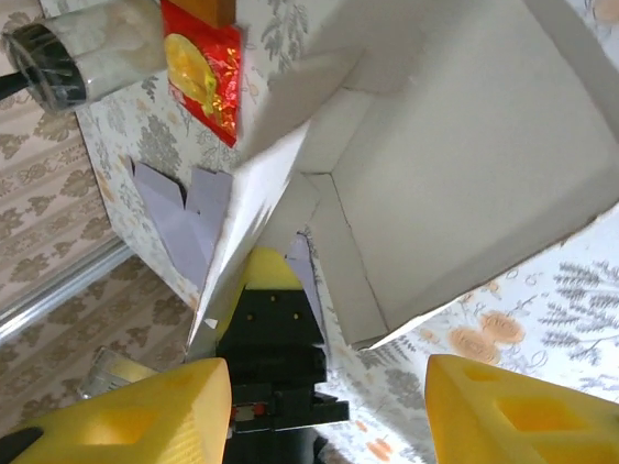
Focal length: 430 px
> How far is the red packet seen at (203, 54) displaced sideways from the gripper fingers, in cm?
Left by 8.7 cm
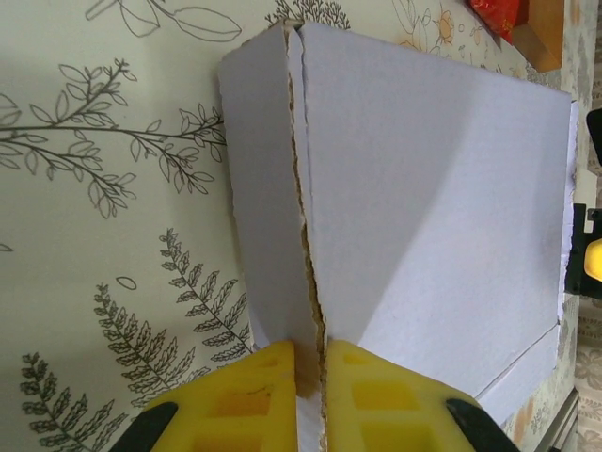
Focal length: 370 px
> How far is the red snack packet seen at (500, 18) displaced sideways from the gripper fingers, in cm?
Right by 12.4 cm
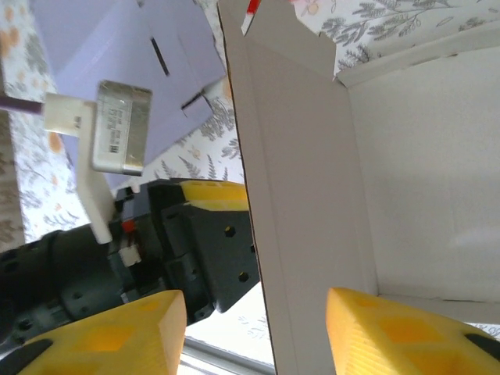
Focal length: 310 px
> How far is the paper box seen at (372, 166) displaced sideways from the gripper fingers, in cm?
Right by 10.4 cm
